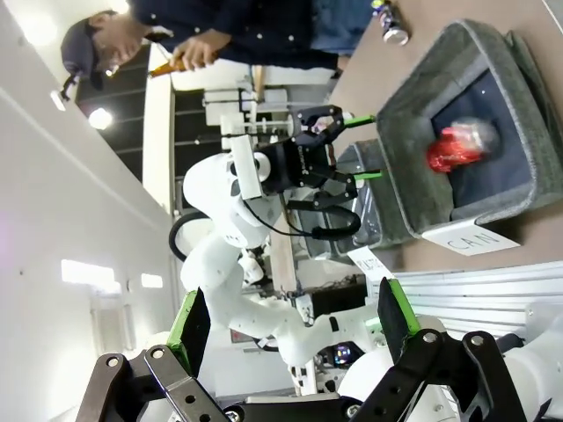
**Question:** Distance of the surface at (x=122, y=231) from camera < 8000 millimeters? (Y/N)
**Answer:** Y.

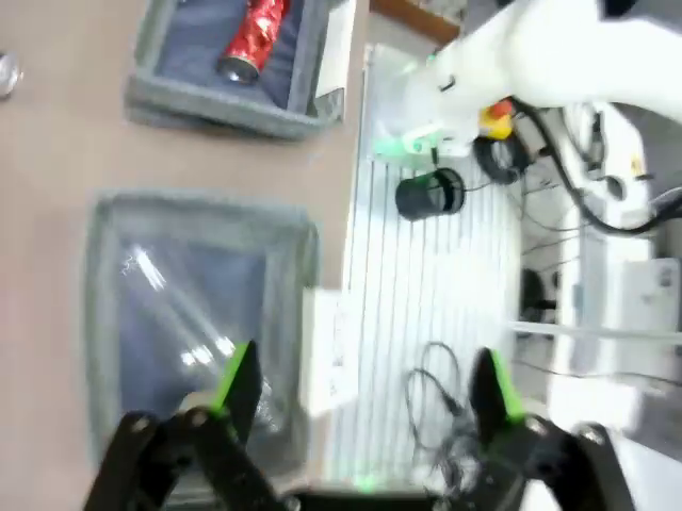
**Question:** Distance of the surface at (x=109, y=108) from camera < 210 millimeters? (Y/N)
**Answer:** N.

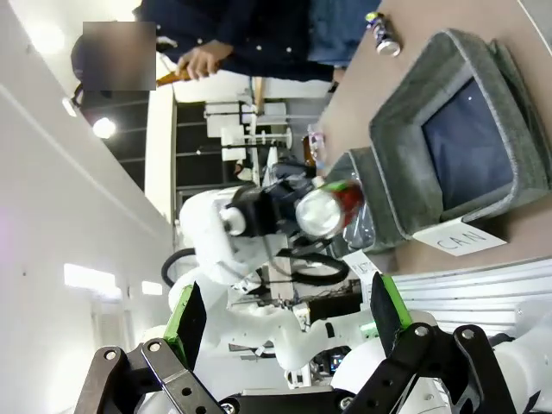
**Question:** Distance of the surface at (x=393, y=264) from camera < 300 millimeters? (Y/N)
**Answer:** N.

